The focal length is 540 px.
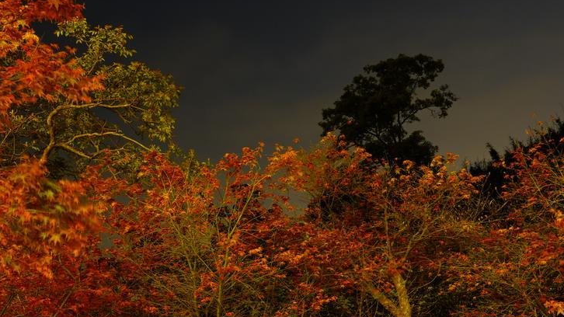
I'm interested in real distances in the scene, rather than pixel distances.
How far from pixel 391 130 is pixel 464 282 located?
1345cm

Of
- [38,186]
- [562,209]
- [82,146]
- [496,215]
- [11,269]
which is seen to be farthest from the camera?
[496,215]

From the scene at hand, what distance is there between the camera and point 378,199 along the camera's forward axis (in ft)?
57.8

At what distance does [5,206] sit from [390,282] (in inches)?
538

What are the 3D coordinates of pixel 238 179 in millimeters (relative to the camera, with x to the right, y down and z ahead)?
(-1057, 499, 12681)

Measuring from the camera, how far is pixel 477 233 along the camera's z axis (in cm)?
1704

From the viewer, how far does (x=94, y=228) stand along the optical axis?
4836 millimetres

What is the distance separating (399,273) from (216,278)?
20.6ft

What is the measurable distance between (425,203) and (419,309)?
3.55 metres

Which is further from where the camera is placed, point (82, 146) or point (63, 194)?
point (82, 146)

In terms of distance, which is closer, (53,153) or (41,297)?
(41,297)

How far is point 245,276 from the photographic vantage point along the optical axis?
13174mm

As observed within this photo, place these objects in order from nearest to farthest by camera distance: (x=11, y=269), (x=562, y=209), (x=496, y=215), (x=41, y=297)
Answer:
(x=11, y=269) < (x=41, y=297) < (x=562, y=209) < (x=496, y=215)

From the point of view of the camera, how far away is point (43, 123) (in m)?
14.0

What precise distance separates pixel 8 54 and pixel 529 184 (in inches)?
643

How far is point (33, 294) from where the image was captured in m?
11.1

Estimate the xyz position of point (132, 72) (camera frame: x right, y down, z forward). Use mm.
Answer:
(-4229, -2422, 14781)

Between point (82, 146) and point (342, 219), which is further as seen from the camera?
point (342, 219)

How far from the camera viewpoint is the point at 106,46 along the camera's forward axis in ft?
48.0

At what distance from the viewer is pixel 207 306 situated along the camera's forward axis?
12.3 meters

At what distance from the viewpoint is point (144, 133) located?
13117 millimetres

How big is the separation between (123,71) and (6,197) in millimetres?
10145

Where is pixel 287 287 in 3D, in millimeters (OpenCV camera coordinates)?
(124, 3713, 15868)
